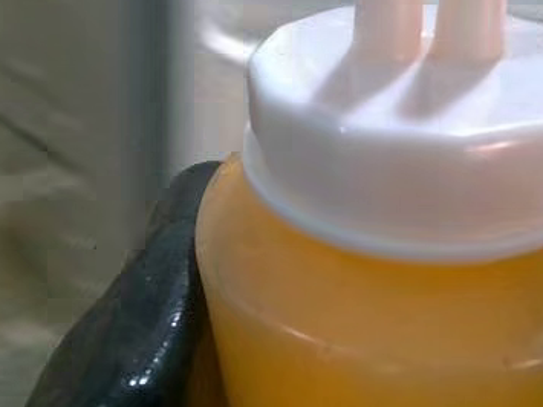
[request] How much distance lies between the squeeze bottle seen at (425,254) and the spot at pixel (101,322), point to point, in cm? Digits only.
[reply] 3.2
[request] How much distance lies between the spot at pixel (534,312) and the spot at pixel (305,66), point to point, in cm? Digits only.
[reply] 3.2
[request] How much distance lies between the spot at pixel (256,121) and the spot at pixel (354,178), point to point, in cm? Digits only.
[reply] 1.2
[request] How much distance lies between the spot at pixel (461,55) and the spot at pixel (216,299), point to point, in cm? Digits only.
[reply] 3.4
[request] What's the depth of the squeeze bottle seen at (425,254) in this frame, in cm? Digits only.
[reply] 5.5
